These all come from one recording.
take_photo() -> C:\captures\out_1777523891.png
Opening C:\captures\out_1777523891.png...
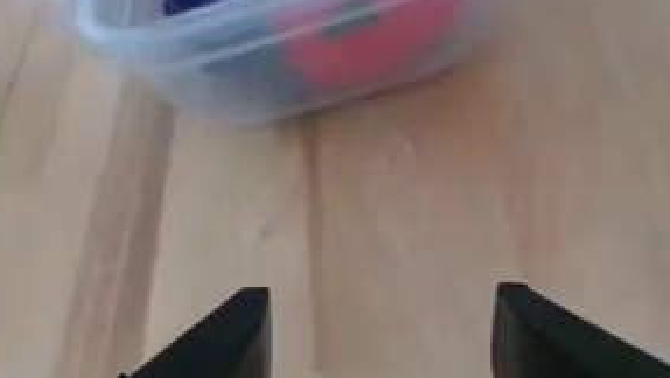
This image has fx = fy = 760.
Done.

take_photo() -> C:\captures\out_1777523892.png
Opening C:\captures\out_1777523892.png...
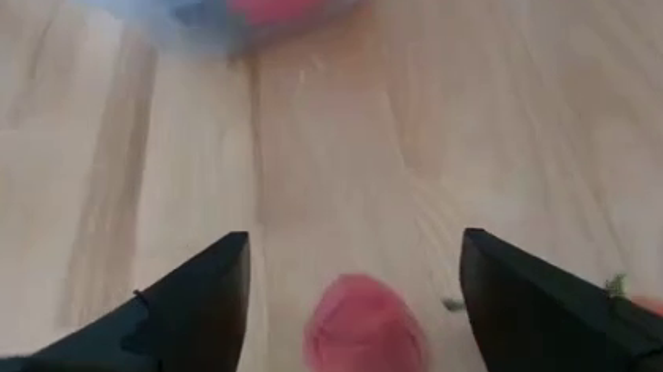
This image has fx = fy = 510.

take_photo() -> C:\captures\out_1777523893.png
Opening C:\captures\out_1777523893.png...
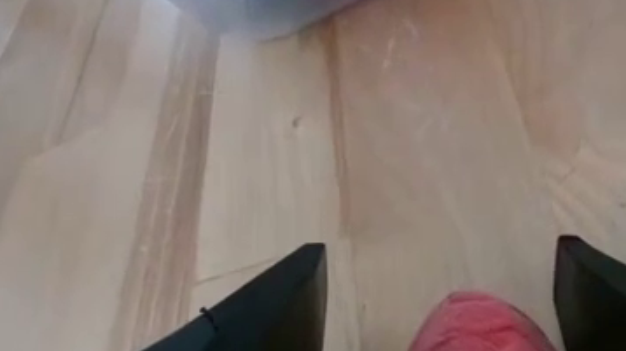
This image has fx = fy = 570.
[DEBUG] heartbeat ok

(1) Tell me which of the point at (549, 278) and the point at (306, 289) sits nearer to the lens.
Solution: the point at (306, 289)
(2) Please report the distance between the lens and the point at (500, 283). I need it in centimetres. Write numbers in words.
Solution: thirteen centimetres
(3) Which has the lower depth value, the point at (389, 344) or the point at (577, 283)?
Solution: the point at (577, 283)
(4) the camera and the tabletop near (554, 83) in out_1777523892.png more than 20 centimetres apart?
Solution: no
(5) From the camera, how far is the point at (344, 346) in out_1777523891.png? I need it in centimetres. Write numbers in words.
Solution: seventeen centimetres
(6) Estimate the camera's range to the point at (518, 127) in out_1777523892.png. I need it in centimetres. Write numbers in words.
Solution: fifteen centimetres
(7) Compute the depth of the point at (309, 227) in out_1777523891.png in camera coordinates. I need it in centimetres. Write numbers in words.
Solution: twenty centimetres
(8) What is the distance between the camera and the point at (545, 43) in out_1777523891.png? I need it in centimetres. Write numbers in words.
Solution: twenty-two centimetres
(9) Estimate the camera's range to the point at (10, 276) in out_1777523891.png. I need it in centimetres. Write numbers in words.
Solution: twenty-two centimetres
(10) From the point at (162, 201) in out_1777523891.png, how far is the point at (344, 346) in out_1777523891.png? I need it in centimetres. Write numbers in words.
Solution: eight centimetres
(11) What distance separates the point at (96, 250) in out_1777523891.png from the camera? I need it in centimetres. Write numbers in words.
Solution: twenty-one centimetres
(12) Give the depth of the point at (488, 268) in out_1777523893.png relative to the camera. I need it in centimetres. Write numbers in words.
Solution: thirteen centimetres
